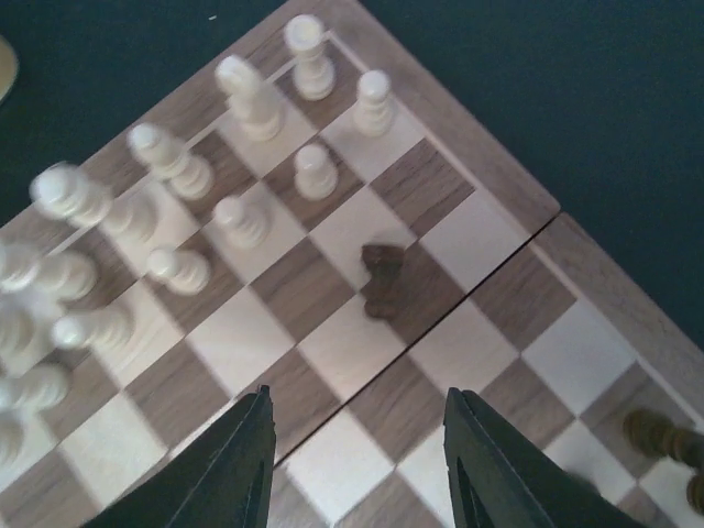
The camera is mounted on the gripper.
How far does the camera sit from the board @ 354,344 (centimetres)? Format: JSON Answer: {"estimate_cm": 16.1}
Is the point at 607,228 in excess of 38 cm from the lens? Format: JSON Answer: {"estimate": false}
I want to know how far the point at 180,21 is from the camera. Report lengths in centimetres. Format: JSON Answer: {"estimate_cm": 21.2}
The point at 249,457 or the point at 430,306, farther from camera? Format: JSON Answer: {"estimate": "point at 430,306"}
Which lies at the greater depth: the point at 384,222 or the point at 688,121? Format: JSON Answer: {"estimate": "point at 688,121"}
Give the depth of the point at 492,370 relative to the camera. Report lengths in centimetres. Format: JSON Answer: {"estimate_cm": 15.8}
